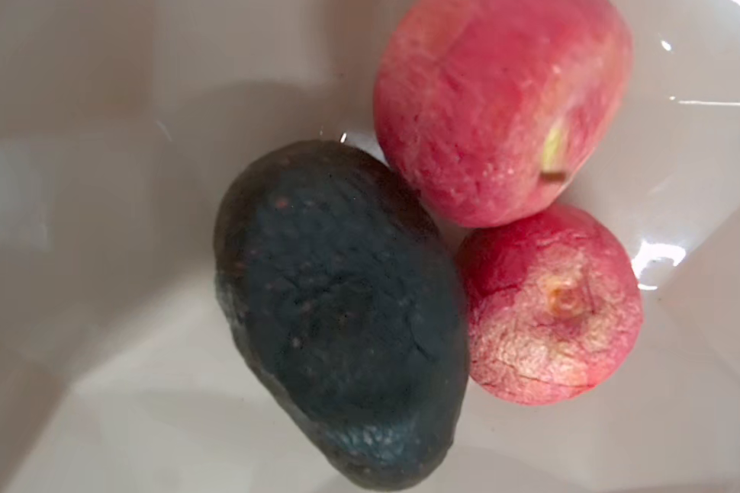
1. To help someone find the red apple near x=506, y=59, should I tell them to look left of the dark avocado near x=339, y=291 in the image?
(A) no
(B) yes
A
2. If the image's left-right axis were reversed, which side of the dark avocado near x=339, y=291 would the red apple near x=506, y=59 be on: right or left?
(A) left
(B) right
A
3. A graduated filter darkens the photo progressively toward its bottom edge. Which of the red apple near x=506, y=59 or the dark avocado near x=339, y=291 gets darkened more?
(A) the dark avocado
(B) the red apple
A
